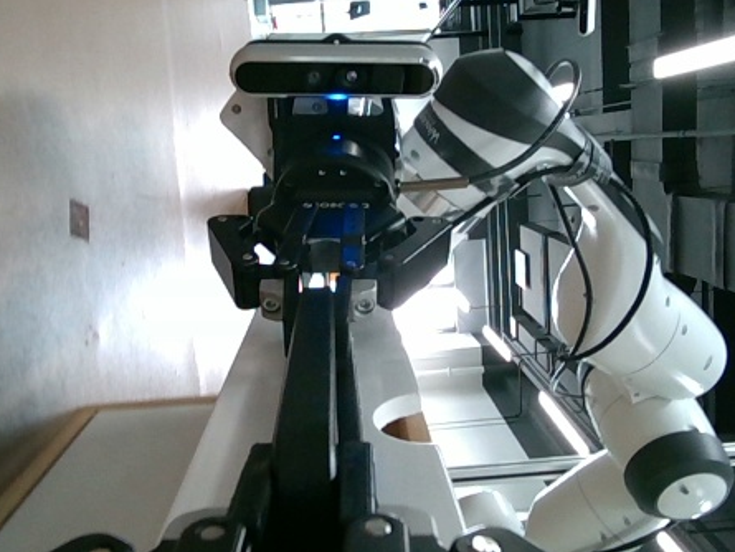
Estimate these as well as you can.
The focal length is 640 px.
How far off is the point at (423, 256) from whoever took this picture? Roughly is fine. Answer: Somewhere near 0.32 m.
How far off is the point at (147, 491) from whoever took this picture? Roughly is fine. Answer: Somewhere near 0.30 m.
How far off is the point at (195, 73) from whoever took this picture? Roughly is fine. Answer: Somewhere near 0.79 m.
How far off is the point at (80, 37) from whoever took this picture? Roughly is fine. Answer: Somewhere near 0.42 m.
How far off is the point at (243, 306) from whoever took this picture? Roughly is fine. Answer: Somewhere near 0.31 m.
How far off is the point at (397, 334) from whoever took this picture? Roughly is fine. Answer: Somewhere near 0.28 m.
